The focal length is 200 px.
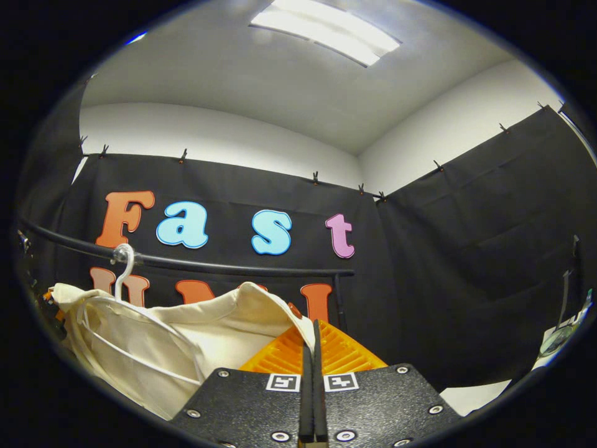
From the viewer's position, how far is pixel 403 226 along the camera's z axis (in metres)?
1.289

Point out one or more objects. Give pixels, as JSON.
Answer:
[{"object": "cream garment", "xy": [183, 348]}, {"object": "hanger", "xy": [124, 274]}]

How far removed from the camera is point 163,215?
2.467 ft

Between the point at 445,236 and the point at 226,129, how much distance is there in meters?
2.162

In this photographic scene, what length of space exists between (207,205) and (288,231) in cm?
43.2

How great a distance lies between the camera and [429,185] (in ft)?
3.954

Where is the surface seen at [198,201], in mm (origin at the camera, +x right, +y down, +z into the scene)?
(-480, -122, 869)

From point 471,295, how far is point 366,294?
2.134 ft

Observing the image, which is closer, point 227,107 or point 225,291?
point 225,291

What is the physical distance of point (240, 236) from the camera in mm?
879

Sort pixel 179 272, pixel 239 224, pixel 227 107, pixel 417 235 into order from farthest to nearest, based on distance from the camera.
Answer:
pixel 227 107 > pixel 417 235 > pixel 239 224 > pixel 179 272

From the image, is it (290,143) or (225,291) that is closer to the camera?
(225,291)

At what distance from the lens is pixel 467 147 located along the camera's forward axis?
116.3 centimetres

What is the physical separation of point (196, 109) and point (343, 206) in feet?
6.477

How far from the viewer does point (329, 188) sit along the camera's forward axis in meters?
1.327

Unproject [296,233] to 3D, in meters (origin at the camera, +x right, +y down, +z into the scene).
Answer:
(-0.011, 0.056, 1.022)

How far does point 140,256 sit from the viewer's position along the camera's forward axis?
8.71 inches

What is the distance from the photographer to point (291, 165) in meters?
1.948
